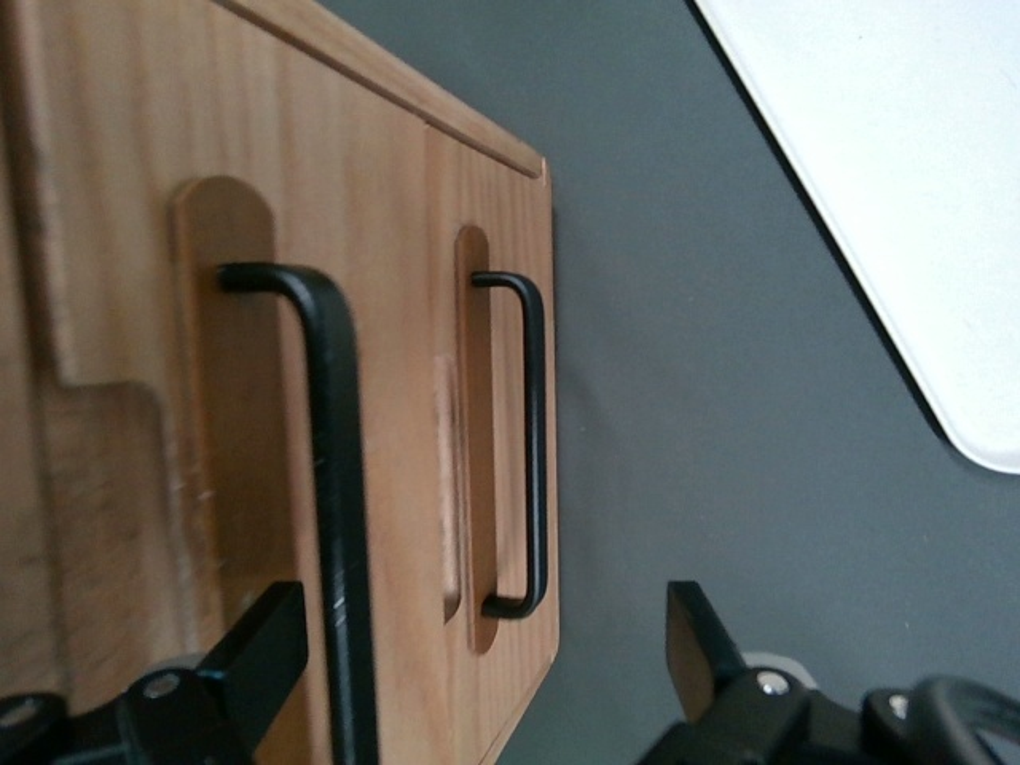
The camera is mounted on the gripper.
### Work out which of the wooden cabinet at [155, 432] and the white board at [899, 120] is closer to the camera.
The wooden cabinet

